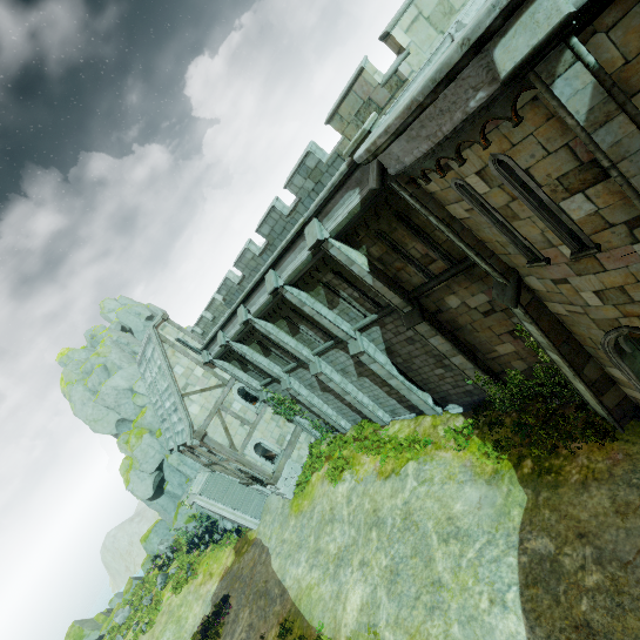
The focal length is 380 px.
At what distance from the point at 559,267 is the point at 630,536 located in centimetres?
686

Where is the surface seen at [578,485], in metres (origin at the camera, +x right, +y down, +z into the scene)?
(7.30, 4.70, 10.48)

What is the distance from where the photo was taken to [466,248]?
8857 millimetres

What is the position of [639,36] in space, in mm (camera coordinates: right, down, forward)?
(3841, -3396, 4589)

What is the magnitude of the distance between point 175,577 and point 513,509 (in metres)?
30.2

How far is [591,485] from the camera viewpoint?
10.2 m

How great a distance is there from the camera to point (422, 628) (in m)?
11.2

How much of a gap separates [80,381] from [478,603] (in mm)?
38759

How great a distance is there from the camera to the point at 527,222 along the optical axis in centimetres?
711

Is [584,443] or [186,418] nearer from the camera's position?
[584,443]

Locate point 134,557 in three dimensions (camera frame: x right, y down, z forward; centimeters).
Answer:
(-3714, 4756, 7419)

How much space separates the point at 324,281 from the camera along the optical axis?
48.0 feet

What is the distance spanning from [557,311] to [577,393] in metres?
4.77

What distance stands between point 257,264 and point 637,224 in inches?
694

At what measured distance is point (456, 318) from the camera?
13171 mm

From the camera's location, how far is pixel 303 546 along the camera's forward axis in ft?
64.8

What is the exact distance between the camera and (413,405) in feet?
59.7

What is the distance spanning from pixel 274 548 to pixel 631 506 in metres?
19.0

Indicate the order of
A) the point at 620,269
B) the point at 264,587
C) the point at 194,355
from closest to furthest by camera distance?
the point at 620,269 → the point at 264,587 → the point at 194,355

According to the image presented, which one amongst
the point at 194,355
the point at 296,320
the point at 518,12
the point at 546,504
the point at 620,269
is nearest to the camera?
the point at 518,12

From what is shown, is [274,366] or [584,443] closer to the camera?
[584,443]

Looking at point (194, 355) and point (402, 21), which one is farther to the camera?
point (194, 355)

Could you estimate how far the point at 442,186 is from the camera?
779 centimetres
